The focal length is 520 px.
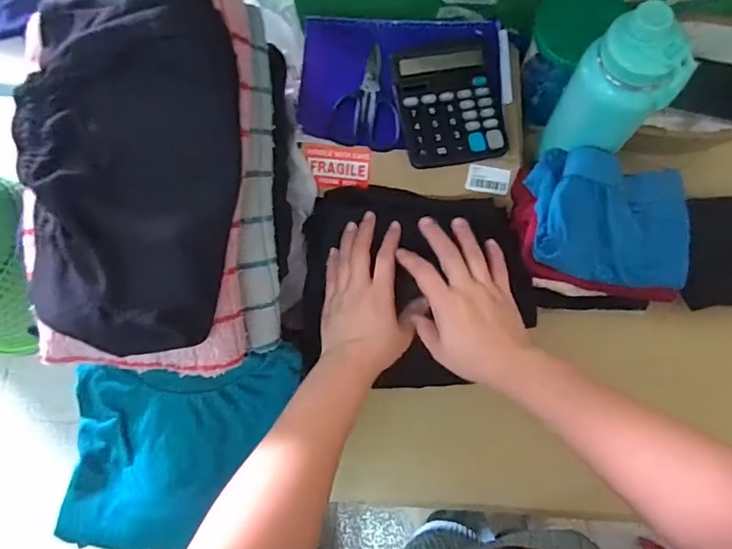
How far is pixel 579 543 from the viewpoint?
1.998 ft

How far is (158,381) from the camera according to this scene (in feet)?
1.867

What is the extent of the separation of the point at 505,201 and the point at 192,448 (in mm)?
445

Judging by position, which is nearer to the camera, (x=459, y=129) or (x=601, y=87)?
(x=601, y=87)

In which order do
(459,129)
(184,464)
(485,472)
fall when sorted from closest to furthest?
(184,464)
(459,129)
(485,472)

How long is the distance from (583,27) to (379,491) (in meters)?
0.621

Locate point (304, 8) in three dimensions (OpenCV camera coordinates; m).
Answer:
(-0.082, -0.353, 0.682)

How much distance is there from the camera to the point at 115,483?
1.795 feet

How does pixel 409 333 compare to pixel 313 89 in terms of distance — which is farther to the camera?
pixel 313 89

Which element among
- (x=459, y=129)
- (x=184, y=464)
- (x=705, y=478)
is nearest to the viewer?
(x=705, y=478)

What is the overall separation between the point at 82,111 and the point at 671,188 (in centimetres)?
57.8

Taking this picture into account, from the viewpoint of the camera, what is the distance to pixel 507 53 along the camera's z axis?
2.108ft

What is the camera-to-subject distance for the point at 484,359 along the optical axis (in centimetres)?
46.0

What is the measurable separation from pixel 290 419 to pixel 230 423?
144 mm

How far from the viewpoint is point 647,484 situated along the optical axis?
0.344 meters

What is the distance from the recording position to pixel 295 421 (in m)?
0.418

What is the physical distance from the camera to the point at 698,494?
320 mm

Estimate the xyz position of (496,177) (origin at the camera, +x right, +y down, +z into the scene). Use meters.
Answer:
(0.157, -0.117, 0.616)

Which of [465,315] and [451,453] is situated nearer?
[465,315]

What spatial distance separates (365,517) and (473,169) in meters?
0.966

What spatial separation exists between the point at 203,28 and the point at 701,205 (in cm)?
59.6

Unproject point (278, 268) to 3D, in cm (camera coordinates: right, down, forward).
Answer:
(-8.7, -0.6, 52.0)

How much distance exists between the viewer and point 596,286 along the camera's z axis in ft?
1.926
